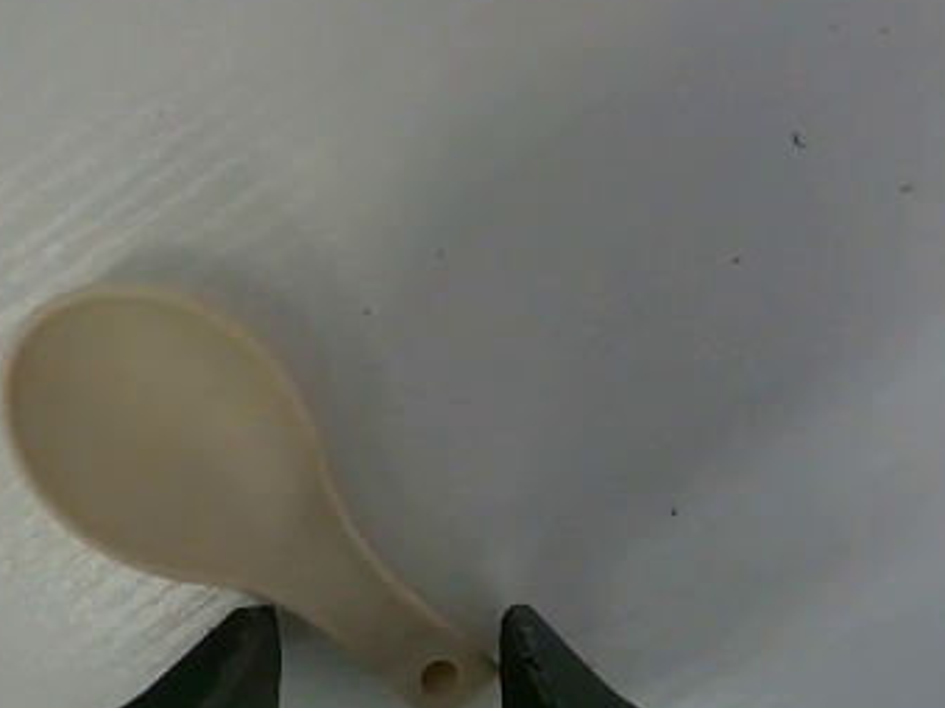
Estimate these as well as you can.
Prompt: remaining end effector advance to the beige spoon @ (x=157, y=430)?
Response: 15 millimeters.

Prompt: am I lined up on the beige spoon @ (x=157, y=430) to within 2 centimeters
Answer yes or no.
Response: No.

